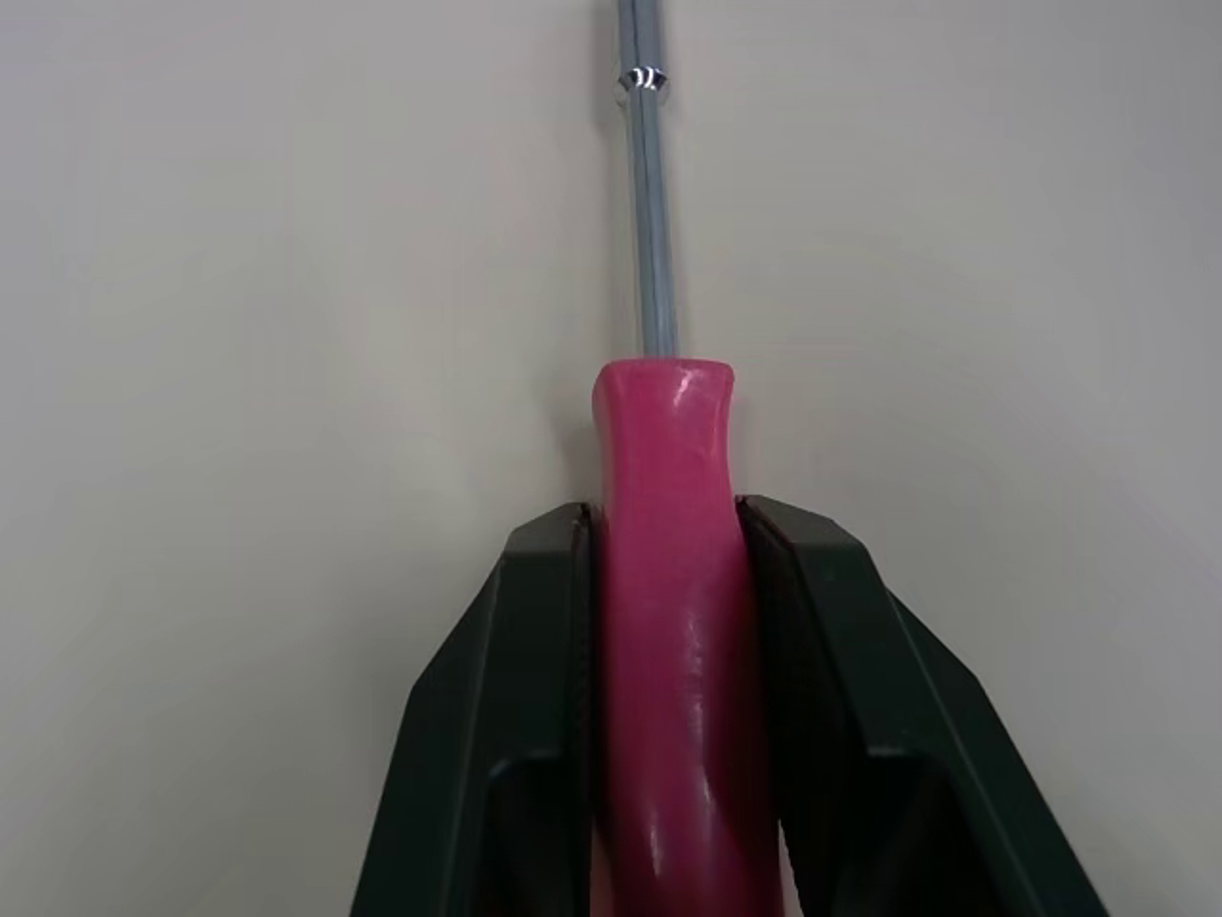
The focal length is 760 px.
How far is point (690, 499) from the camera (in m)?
0.085
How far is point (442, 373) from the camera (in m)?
0.112
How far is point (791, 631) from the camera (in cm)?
7.1
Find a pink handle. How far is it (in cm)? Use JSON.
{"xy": [690, 830], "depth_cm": 6.9}
